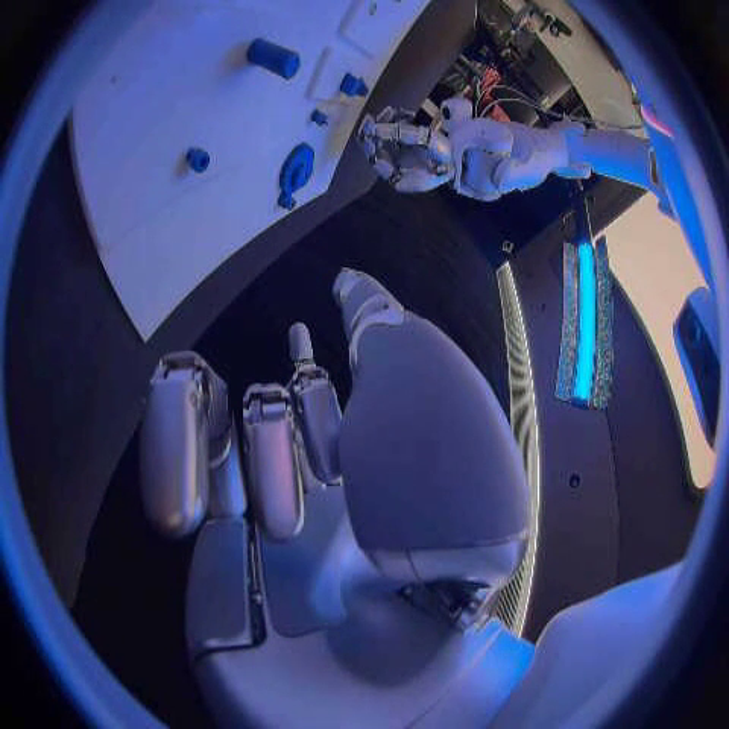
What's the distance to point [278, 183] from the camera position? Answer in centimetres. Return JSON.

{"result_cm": 22.2}

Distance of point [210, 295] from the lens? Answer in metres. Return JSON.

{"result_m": 0.236}

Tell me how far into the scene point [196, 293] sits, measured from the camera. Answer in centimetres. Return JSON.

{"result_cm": 20.3}

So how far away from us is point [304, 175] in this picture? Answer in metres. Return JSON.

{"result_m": 0.237}

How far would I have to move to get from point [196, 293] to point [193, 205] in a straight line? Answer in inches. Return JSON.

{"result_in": 4.3}

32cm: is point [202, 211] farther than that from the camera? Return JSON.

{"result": false}

